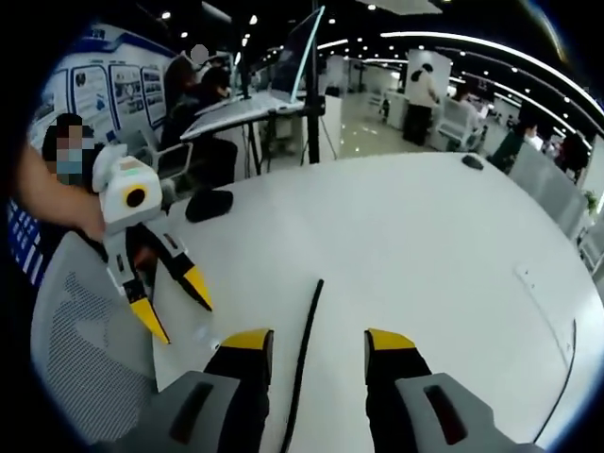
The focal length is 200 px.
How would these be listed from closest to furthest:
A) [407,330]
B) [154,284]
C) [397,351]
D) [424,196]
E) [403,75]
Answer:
[397,351] < [407,330] < [154,284] < [424,196] < [403,75]

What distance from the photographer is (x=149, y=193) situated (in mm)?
153

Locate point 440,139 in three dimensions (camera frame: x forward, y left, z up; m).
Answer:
(2.425, -2.058, 1.521)

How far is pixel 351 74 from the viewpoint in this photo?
3.863m

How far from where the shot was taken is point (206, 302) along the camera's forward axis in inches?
7.26

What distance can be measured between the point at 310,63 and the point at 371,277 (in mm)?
504

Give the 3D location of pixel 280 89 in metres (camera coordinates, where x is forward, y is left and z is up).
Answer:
(0.416, 0.079, 0.380)

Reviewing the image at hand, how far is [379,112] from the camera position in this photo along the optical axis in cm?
368.6

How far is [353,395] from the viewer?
0.469 ft

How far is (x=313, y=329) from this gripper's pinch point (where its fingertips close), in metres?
0.082

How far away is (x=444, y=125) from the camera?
6.843ft

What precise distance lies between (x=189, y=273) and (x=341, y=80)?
559.1 centimetres

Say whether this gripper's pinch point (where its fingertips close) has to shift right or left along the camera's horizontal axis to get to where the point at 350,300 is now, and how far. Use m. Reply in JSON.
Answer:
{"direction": "right", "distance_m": 0.042}

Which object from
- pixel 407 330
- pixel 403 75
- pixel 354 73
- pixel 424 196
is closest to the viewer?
pixel 407 330

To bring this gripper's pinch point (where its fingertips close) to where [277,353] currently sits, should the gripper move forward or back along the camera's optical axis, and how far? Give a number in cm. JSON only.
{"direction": "forward", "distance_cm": 5.3}

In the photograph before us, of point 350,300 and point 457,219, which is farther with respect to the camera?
point 457,219

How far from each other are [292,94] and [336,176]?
204 mm

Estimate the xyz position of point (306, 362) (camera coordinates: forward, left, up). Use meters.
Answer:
(0.171, 0.005, -0.129)

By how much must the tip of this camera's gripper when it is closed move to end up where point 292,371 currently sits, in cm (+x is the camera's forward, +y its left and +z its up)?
(3.9, 2.3, -7.4)

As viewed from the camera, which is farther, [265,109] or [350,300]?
[265,109]

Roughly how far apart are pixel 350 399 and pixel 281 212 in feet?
0.951

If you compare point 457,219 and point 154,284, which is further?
point 457,219

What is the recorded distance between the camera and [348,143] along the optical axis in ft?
8.774

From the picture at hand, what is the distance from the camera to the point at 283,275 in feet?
0.816

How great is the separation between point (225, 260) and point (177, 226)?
14.9 cm

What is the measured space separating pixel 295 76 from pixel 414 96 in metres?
3.226

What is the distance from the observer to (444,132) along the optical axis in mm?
2070
